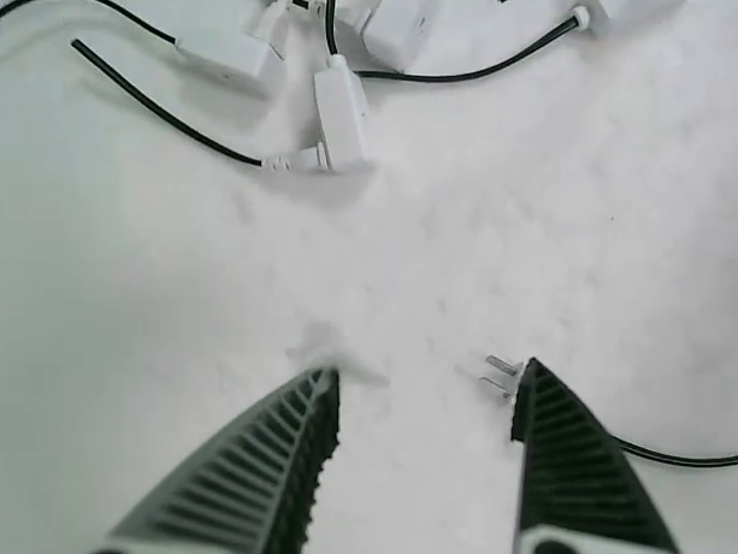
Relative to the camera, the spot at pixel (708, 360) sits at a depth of 26.1 cm.
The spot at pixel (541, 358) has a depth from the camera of 26.8 cm.
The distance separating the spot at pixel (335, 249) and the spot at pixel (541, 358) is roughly 11.4 cm.
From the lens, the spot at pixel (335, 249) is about 27.3 cm away.
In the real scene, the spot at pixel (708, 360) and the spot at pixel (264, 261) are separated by 21.9 cm, point to point.
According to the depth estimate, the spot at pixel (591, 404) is 26.7 cm from the camera.
